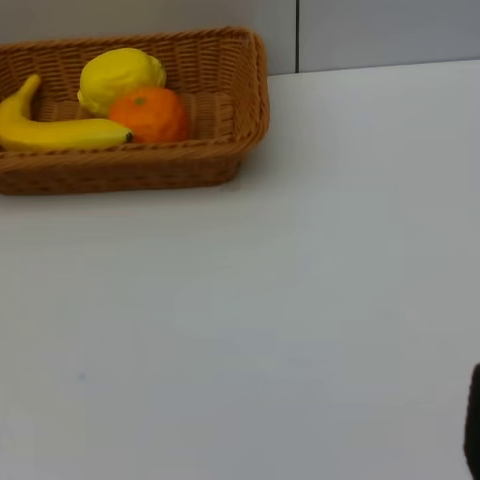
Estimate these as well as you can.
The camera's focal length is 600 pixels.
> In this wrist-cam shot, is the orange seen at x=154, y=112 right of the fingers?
No
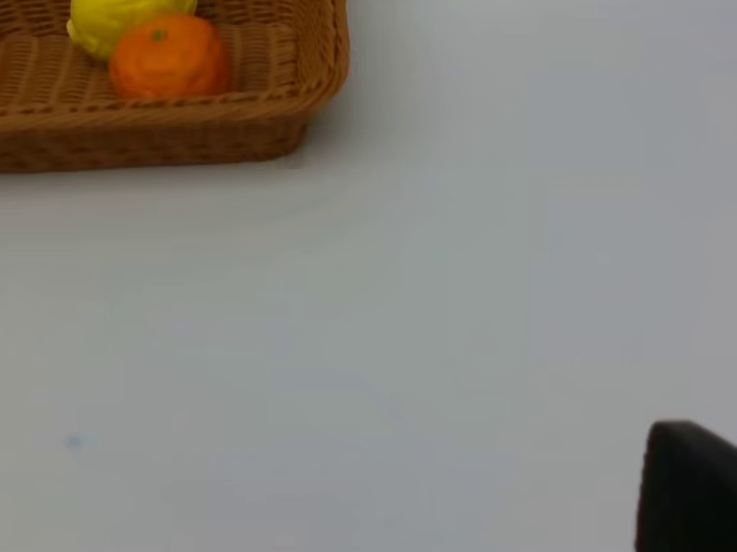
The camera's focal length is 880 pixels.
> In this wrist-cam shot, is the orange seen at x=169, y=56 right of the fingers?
No
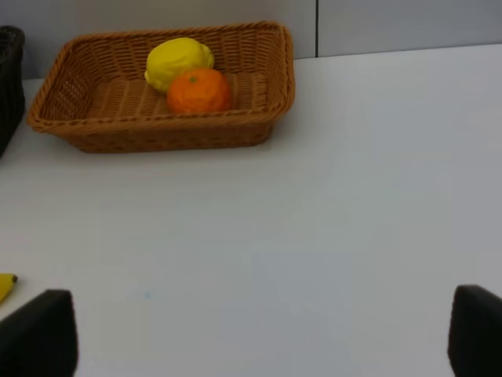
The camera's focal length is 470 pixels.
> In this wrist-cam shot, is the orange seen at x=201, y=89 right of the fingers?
No
